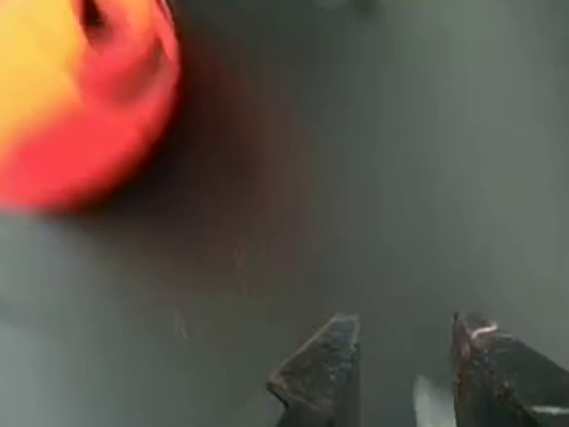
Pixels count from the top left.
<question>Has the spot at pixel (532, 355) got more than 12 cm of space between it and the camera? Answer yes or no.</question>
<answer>No.</answer>
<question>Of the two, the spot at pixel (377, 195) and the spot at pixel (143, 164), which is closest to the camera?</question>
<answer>spot at pixel (377, 195)</answer>
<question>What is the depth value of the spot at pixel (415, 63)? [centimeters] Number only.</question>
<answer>28.8</answer>
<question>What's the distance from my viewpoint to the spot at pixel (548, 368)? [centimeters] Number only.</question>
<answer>7.4</answer>
